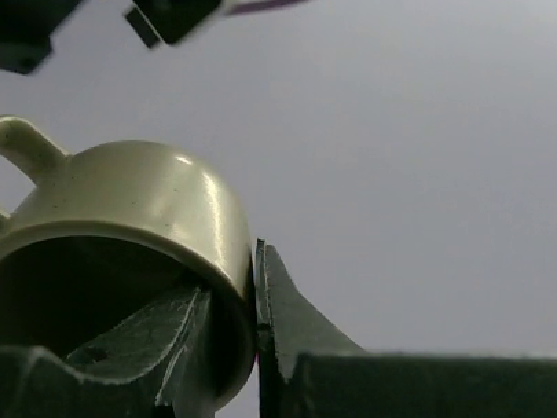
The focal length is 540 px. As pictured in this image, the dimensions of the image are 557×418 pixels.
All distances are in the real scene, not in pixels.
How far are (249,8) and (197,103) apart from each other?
185 mm

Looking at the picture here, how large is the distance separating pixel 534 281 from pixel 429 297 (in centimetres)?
13.7

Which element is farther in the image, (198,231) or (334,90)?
(334,90)

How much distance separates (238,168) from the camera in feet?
2.413

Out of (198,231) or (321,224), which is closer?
(198,231)

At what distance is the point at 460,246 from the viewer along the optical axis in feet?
2.322

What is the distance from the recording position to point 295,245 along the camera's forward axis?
0.701m

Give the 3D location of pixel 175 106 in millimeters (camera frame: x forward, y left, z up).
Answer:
(766, 148, 147)

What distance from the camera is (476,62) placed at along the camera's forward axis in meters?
0.806

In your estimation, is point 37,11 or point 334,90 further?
point 334,90

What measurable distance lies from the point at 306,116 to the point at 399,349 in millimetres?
336

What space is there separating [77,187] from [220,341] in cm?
4.4

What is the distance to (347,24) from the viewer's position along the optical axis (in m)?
0.824

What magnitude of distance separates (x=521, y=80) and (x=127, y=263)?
78.1cm

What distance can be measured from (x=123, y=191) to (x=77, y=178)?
1.2cm

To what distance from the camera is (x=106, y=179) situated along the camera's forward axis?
0.384 feet

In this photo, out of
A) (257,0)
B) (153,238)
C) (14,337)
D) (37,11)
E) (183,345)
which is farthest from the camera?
(257,0)

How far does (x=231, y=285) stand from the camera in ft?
0.363

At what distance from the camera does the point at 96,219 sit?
103mm

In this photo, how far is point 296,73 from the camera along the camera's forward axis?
2.592 feet

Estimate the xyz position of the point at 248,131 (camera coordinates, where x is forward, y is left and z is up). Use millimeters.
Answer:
(756, 43, 109)

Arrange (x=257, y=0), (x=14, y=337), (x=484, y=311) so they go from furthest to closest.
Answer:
(x=257, y=0) > (x=484, y=311) > (x=14, y=337)

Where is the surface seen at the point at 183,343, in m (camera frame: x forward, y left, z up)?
(0.083, 0.015, -0.020)
